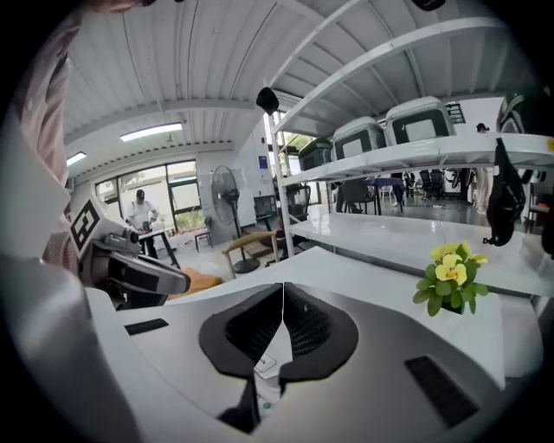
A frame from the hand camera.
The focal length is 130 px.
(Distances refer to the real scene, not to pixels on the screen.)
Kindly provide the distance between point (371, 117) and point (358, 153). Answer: 53.6 cm
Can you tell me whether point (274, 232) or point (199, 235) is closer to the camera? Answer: point (274, 232)
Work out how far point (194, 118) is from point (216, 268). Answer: 300.9 cm
